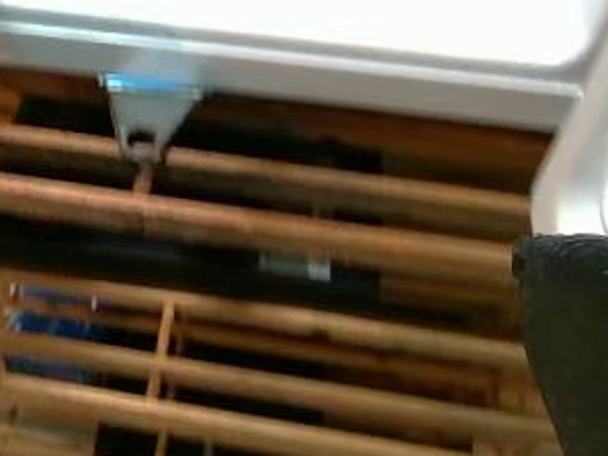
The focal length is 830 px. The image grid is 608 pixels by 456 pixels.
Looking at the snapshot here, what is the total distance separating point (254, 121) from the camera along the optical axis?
1.247ft

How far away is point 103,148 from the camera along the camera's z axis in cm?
34.6

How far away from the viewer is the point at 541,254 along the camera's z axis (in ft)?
0.33

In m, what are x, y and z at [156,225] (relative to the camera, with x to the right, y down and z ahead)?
(-0.060, -0.001, 0.331)

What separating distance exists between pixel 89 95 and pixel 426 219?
16.5 centimetres

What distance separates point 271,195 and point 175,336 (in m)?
0.18

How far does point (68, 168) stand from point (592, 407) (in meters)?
0.30

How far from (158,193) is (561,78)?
17.3 cm

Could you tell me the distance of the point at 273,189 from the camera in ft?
1.17

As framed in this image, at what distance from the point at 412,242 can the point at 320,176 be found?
48 millimetres

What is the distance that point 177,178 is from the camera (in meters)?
0.35

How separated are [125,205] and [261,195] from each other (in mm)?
62

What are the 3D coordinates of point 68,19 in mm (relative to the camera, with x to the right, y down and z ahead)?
(-101, -89, 338)

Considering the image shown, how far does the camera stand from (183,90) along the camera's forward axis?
1.175 ft

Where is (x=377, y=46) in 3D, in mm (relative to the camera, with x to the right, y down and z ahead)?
(29, -75, 342)

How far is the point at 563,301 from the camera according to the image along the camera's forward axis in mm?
96

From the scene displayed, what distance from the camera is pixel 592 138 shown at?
0.23m

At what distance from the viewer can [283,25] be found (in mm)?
343
